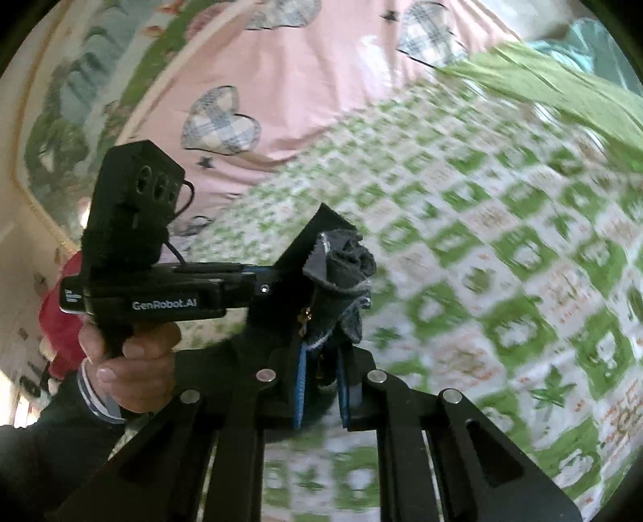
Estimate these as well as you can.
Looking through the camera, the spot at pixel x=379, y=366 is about 157 millimetres away.
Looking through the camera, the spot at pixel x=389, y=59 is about 398 millimetres away.
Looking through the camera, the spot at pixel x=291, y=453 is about 150 millimetres away.
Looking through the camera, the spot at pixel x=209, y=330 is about 375 millimetres away.
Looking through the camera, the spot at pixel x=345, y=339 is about 103 millimetres away.
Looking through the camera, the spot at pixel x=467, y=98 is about 280 millimetres away.
